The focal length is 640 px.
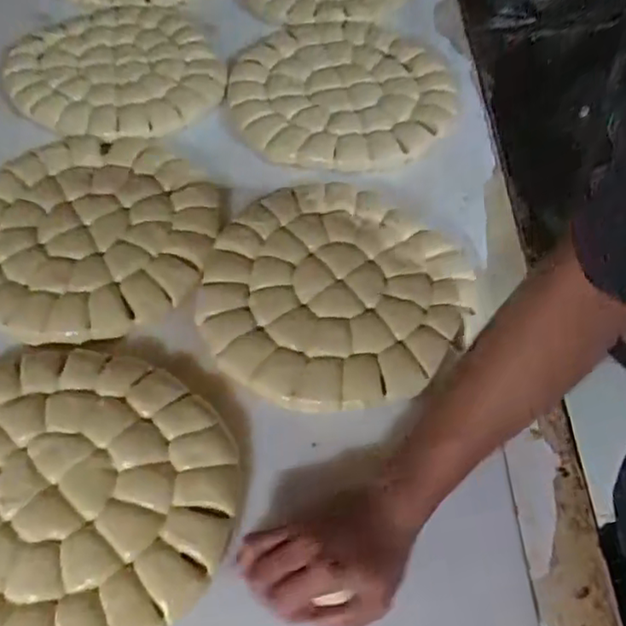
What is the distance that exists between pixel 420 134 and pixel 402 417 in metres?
0.406

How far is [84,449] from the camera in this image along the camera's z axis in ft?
1.814

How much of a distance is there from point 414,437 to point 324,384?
0.120 meters

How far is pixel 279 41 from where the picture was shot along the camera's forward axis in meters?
0.938

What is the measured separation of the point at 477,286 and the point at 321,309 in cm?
16.7

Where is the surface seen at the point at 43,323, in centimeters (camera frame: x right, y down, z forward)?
(-27.2, 1.1, 64.1)

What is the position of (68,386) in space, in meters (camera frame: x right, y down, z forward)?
(-0.228, 0.069, 0.594)

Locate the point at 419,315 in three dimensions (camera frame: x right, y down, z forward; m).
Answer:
(0.106, 0.002, 0.637)

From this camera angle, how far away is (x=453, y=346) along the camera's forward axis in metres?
0.620

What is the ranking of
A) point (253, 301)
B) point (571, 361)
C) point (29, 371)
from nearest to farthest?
point (571, 361)
point (29, 371)
point (253, 301)

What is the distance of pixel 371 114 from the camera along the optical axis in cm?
82.3

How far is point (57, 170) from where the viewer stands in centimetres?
76.9

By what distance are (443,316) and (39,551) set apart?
41.8 centimetres

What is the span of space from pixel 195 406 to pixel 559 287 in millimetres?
328

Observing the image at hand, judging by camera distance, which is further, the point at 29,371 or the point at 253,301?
the point at 253,301

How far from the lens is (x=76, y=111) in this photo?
0.827 meters

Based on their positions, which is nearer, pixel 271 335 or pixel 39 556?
pixel 39 556

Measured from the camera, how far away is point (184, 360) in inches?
24.84

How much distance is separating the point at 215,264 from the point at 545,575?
0.429 metres

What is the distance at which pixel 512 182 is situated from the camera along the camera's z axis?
0.805 meters

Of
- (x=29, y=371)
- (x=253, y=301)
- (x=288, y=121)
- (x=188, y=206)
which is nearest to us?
(x=29, y=371)

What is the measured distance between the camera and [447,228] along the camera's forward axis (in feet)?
2.402

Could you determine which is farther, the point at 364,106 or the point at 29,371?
the point at 364,106
